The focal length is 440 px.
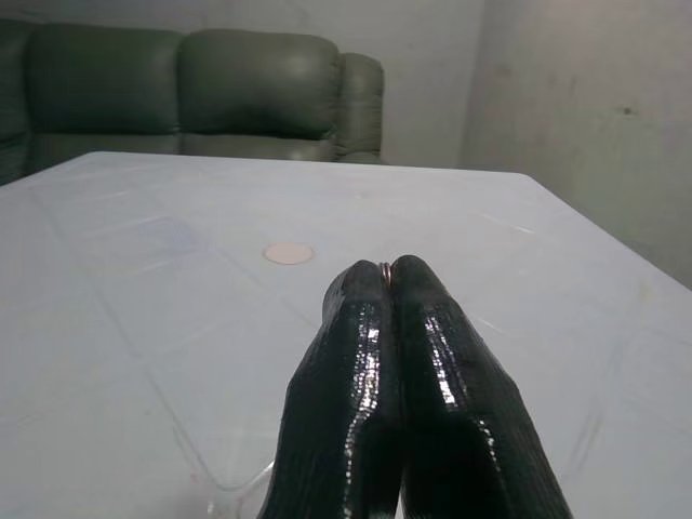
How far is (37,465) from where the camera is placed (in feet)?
0.650

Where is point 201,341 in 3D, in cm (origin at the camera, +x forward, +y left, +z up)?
(29.0, 9.5, -5.8)

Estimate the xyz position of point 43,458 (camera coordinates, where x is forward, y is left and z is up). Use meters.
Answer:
(0.201, 0.138, -0.094)

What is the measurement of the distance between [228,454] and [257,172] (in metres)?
0.668

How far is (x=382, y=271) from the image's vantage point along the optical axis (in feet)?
0.307

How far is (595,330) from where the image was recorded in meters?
0.340

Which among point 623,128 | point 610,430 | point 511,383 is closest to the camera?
point 511,383

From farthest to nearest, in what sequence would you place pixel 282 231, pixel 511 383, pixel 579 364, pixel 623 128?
1. pixel 623 128
2. pixel 282 231
3. pixel 579 364
4. pixel 511 383

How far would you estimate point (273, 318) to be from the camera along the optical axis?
1.054ft

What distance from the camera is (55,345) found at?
0.276m

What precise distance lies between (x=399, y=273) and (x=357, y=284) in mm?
12

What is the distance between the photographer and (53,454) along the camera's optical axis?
0.203 meters

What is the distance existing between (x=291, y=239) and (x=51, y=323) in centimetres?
22.2

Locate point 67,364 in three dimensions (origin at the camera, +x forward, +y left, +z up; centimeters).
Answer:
(26.0, 16.5, -6.7)

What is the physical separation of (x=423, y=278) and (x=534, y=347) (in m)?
0.266

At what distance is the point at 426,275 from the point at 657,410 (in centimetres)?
25.8

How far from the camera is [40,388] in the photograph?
0.793 feet

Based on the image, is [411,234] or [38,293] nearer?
[38,293]

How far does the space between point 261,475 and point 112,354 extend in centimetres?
13.4

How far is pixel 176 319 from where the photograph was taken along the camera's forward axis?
1.022ft

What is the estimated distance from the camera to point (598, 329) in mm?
342

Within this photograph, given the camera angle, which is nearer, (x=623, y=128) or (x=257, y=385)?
(x=257, y=385)
